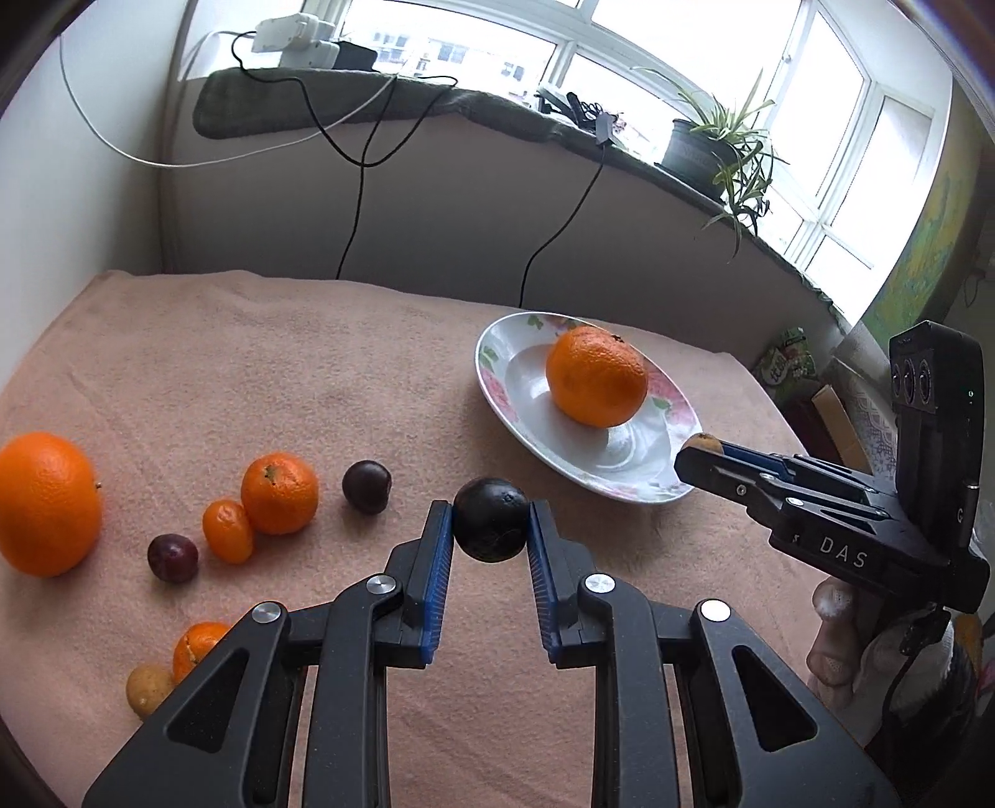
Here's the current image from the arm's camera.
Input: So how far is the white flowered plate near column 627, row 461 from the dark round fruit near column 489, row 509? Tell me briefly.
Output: That's roughly 6.8 inches.
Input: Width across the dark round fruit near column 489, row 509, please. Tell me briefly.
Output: Maybe 0.9 inches.
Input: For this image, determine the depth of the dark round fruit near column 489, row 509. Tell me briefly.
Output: The depth is 4.3 inches.
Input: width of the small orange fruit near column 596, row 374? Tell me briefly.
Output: About 2.8 inches.
